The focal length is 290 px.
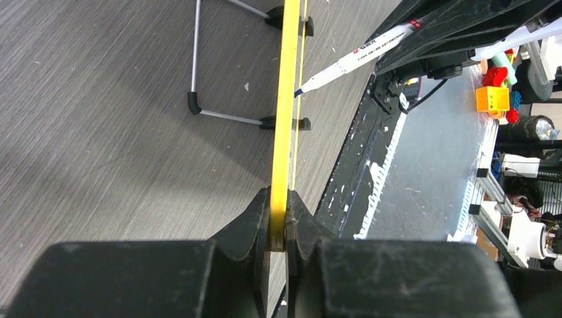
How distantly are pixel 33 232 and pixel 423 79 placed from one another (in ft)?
2.317

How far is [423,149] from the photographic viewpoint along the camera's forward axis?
63.1 cm

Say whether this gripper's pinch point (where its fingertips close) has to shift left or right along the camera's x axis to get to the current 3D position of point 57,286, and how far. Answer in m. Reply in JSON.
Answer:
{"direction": "left", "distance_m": 0.022}

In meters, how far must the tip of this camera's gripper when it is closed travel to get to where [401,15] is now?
0.129

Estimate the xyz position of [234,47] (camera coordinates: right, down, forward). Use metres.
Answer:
(-0.059, -0.144, 0.362)

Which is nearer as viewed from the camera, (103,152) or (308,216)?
(308,216)

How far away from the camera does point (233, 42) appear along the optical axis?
36.1 cm

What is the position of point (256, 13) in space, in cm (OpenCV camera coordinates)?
(-3.2, -19.7, 38.2)

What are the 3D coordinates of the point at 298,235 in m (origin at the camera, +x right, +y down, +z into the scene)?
(0.005, 0.022, 0.085)

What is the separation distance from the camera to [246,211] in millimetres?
108

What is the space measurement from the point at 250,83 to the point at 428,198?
0.494 metres

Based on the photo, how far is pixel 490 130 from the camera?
0.879 metres

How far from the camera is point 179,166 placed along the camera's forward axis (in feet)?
1.047

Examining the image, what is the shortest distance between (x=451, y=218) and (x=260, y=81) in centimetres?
61.5

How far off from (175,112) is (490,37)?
0.285 m

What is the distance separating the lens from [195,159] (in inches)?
13.00

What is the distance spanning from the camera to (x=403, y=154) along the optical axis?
586 millimetres

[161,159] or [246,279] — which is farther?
[161,159]

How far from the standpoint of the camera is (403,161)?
0.583 meters

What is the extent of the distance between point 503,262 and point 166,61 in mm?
1316

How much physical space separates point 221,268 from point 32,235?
0.292m

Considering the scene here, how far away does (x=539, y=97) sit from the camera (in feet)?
4.596

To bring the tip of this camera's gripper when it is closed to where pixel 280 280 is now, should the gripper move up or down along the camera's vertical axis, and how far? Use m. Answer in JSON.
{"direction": "down", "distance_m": 0.150}

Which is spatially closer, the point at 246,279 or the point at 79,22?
the point at 246,279

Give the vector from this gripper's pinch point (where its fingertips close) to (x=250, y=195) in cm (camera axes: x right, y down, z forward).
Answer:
(-3.7, 2.7, 22.3)

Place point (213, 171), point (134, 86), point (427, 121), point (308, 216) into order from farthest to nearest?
point (427, 121)
point (213, 171)
point (134, 86)
point (308, 216)

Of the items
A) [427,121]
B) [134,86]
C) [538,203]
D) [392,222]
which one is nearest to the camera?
[134,86]
